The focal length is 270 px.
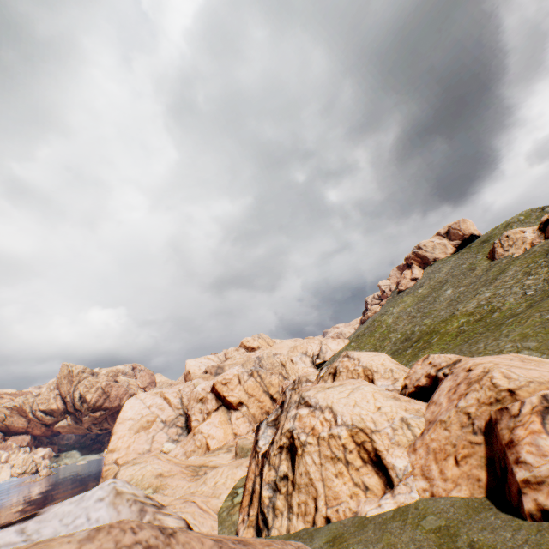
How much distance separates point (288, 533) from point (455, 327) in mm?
40950

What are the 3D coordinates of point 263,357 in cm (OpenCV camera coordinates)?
(-285, 2198, 7288)

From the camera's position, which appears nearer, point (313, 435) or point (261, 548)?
point (261, 548)

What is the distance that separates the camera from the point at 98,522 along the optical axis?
289 inches

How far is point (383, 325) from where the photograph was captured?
7694 centimetres

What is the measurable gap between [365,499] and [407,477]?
216cm

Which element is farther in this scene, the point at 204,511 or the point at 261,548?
the point at 204,511

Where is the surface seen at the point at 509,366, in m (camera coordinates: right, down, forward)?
(11.05, 4.33, 12.88)

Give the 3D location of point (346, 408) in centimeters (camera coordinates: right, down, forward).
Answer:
(412, 772, 1578)

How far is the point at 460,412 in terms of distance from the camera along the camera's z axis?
11500mm

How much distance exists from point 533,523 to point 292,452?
11.2 meters

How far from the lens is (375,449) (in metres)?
13.7

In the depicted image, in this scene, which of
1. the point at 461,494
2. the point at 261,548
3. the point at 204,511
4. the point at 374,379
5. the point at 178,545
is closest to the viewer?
the point at 178,545

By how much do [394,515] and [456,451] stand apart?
3.47m

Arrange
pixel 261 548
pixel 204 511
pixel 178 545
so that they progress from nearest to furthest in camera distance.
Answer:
pixel 178 545 → pixel 261 548 → pixel 204 511

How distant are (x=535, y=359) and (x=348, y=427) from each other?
1206 centimetres

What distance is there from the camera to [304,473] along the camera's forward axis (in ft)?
48.6

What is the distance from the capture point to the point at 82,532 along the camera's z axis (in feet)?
16.7

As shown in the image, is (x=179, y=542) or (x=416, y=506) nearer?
(x=179, y=542)

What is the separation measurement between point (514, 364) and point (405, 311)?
68.2 meters

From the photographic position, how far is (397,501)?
11.3 meters

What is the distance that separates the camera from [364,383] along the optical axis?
1806 centimetres

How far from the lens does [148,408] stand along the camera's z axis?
71438mm
